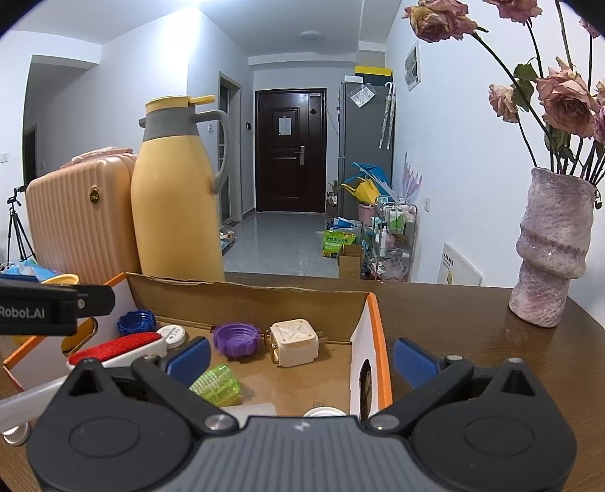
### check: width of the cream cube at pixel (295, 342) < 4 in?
yep

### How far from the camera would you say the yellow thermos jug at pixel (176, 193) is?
35.1 cm or so.

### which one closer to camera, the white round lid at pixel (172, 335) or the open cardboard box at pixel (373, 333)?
It looks like the open cardboard box is nearer.

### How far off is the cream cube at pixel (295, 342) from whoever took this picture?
The cream cube at pixel (295, 342) sits about 27.6 cm away.

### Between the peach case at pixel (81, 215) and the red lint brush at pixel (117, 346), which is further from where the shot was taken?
The peach case is more distant.

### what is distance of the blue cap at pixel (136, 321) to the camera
Maybe 31.6 cm.

